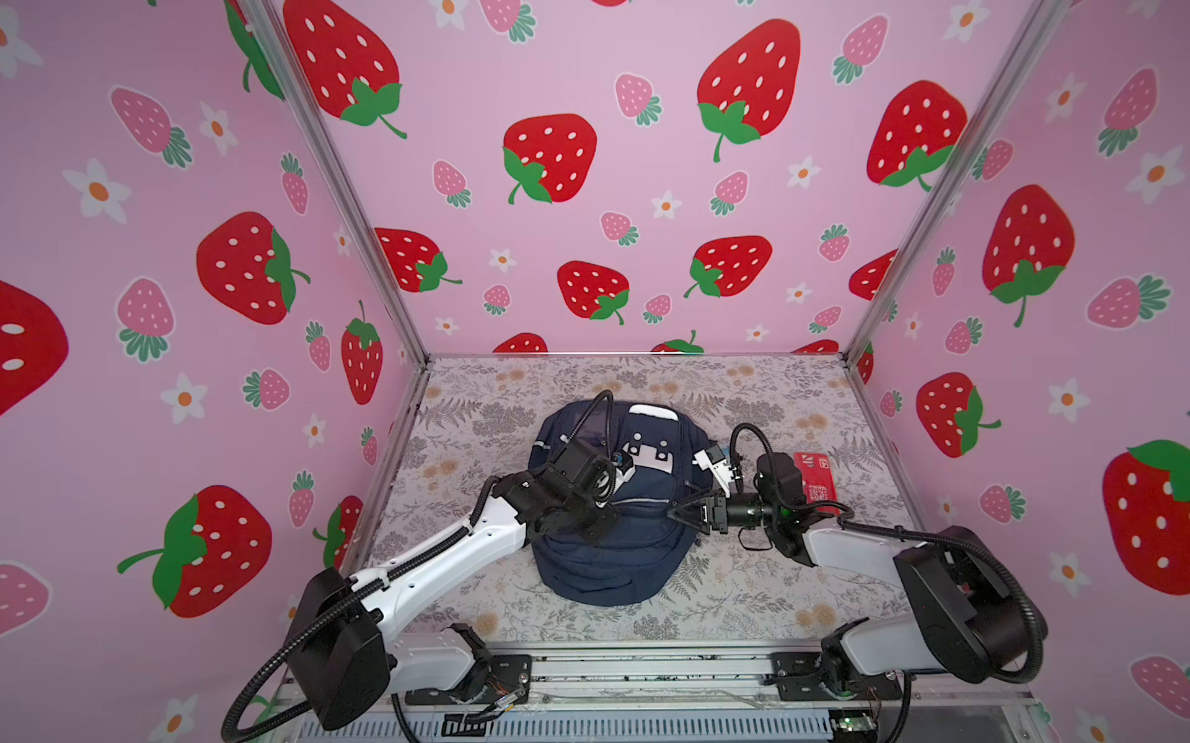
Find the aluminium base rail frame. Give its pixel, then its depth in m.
(704, 695), 0.744 m
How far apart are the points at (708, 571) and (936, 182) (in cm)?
90.7
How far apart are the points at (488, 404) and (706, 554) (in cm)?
63.2
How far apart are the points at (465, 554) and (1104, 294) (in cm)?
90.0
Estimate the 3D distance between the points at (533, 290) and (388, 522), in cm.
62.3
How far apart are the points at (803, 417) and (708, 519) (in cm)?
51.5
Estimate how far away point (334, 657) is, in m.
0.404
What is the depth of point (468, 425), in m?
1.105
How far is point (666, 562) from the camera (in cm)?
81.3
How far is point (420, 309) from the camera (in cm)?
114.7
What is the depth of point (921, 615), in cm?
47.1
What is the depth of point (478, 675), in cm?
65.5
